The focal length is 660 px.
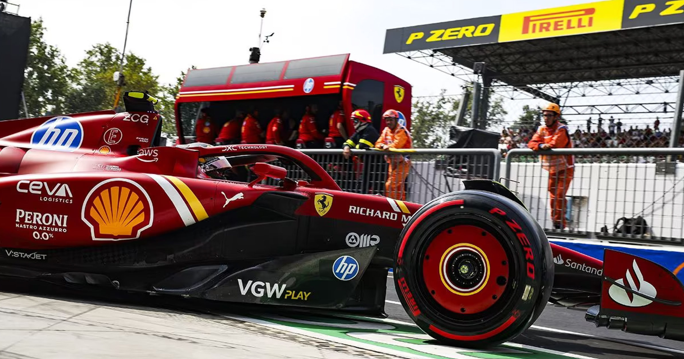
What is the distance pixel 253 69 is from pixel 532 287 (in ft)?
39.7

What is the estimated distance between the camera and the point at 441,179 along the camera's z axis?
25.6 ft

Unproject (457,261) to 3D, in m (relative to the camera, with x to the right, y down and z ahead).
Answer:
(0.64, 0.45, 3.66)

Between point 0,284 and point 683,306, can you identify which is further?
point 0,284

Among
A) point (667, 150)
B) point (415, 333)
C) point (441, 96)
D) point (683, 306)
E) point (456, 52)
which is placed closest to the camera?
point (683, 306)

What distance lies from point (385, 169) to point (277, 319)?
4283 mm

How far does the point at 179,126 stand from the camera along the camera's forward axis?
54.1 feet

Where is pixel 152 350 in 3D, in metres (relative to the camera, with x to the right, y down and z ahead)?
(-0.76, 0.69, 2.67)

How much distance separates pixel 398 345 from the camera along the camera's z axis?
3.57m

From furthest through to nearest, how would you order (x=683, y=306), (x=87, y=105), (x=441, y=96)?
(x=87, y=105), (x=441, y=96), (x=683, y=306)

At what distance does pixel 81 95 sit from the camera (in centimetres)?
5017

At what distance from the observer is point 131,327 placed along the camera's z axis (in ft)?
10.7

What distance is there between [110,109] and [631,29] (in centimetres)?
1425

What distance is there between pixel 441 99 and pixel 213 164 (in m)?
8.67

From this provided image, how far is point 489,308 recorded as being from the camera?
3551mm

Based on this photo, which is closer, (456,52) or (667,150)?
(667,150)

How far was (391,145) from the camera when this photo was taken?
29.3 feet

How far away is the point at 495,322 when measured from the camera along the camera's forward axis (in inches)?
137

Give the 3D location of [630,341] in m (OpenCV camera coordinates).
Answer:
(2.01, 1.13, 4.62)

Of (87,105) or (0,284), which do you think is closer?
(0,284)

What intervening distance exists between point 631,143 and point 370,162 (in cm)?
639

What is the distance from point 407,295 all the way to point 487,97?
775 cm

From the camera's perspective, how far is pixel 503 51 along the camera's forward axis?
20270mm
